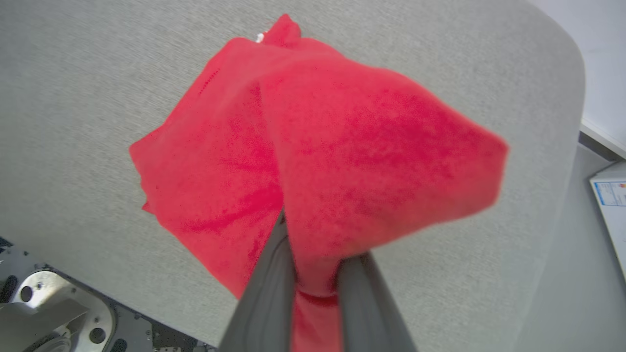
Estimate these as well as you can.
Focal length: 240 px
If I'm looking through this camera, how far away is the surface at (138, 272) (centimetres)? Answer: 21.4 centimeters
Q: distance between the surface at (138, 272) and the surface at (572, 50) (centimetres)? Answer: 57.9 centimeters
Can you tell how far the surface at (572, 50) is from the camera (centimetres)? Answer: 30.2 centimeters
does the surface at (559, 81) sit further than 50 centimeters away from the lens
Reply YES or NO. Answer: NO
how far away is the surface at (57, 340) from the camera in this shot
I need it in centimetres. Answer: 30.1 centimeters
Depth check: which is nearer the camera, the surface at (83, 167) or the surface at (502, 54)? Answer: the surface at (83, 167)
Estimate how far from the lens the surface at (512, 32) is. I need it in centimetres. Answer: 27.9 centimeters
